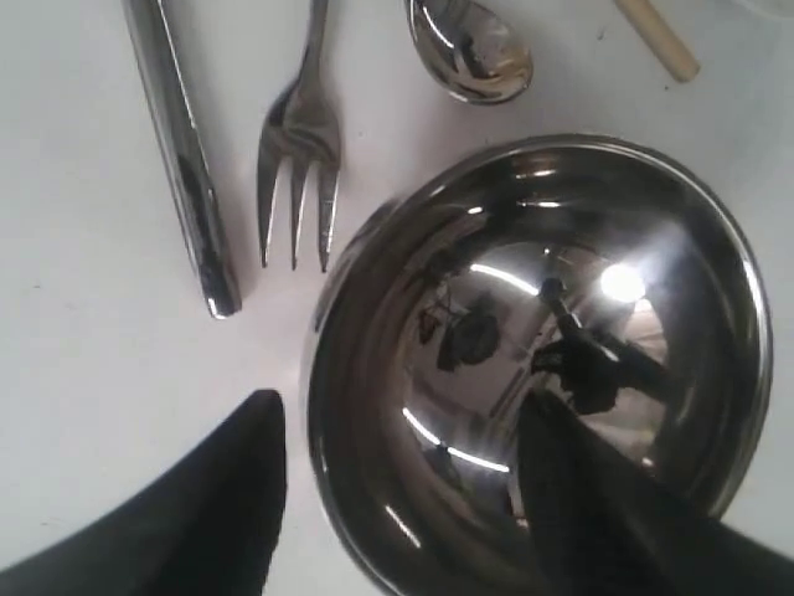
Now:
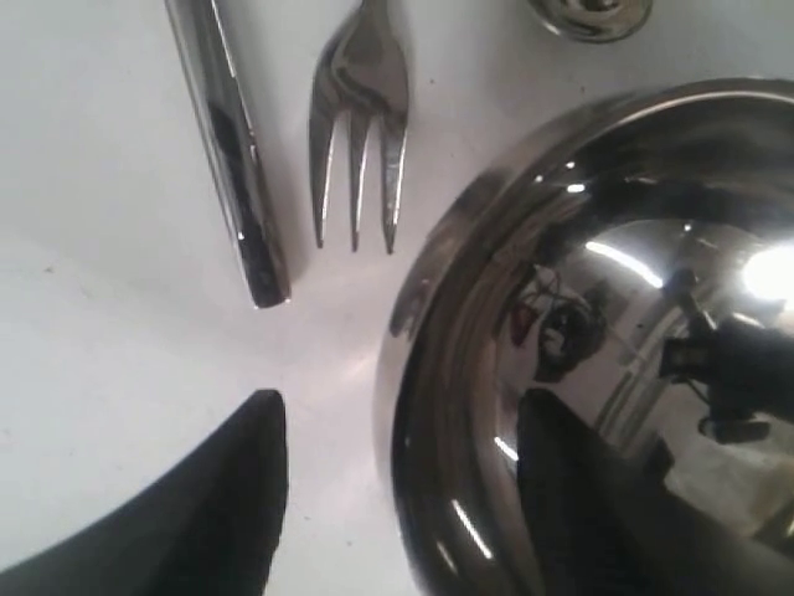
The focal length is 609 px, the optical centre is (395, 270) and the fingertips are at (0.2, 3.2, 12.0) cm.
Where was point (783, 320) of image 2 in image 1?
[635, 319]
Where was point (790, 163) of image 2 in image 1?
[623, 198]
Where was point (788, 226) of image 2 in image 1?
[625, 248]
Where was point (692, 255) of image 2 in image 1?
[558, 269]
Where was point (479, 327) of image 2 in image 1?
[391, 324]
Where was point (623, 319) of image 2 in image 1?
[511, 322]
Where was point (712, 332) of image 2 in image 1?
[580, 330]
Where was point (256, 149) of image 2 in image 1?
[213, 192]
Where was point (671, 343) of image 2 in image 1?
[550, 342]
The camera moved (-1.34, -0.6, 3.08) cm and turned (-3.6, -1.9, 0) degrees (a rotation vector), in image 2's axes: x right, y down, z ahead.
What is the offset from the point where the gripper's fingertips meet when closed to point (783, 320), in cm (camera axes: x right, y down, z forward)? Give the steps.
Match in image 1: (635, 319)
Lens distortion: small
With the camera's turn undone = (635, 319) rotated by (3.6, 1.9, 0) degrees = (658, 281)
Parallax in x = 658 - 783 = -125 px
Pixels from centre = 658 - 395 = 263 px
Depth = (focal length × move right - pixels from centre × move ahead) / parallax = (609 × (-1.34) - 263 × 3.08) / (-125) = (-816.06 - 810.04) / (-125) = -1626.1 / (-125) = 13.0 cm
Right of the camera = (x - centre x) × depth / focal length = (783 - 395) × 13.0 / 609 = 8.3 cm
Down from the camera = (y - centre y) × depth / focal length = (320 - 270) × 13.0 / 609 = 1.1 cm
From the fingertips = (right, down, depth) - fingertips = (8.3, 1.1, 13.0) - (0.2, 3.2, 12.0) = (8.1, -2.1, 1.0) cm
Between the fingers? no
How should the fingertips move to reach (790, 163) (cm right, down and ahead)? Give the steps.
Match in image 1: (623, 198)
Lens distortion: small
With the camera's turn undone = (623, 198) rotated by (3.6, 1.9, 0) degrees = (649, 158)
Parallax in x = 649 - 790 = -141 px
Pixels from centre = 649 - 395 = 254 px
Depth = (focal length × move right - pixels from centre × move ahead) / parallax = (609 × (-1.34) - 254 × 3.08) / (-141) = (-816.06 - 782.32) / (-141) = -1598.38 / (-141) = 11.3 cm
Right of the camera = (x - centre x) × depth / focal length = (790 - 395) × 11.3 / 609 = 7.3 cm
Down from the camera = (y - centre y) × depth / focal length = (163 - 270) × 11.3 / 609 = -2.0 cm
From the fingertips = (right, down, depth) - fingertips = (7.3, -2.0, 11.3) - (0.2, 3.2, 12.0) = (7.1, -5.2, -0.7) cm
Between the fingers? no
